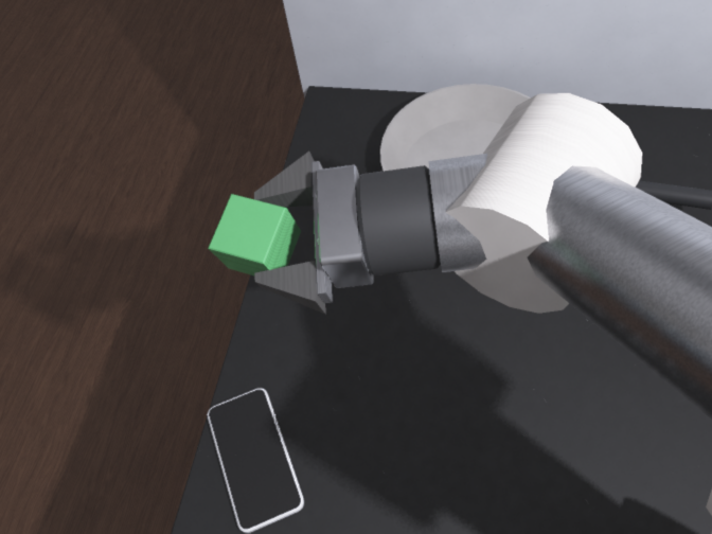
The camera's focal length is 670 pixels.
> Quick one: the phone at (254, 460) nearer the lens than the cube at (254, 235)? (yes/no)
No.
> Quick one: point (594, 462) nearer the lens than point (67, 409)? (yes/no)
Yes.
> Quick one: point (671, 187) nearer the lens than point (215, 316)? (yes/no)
Yes.
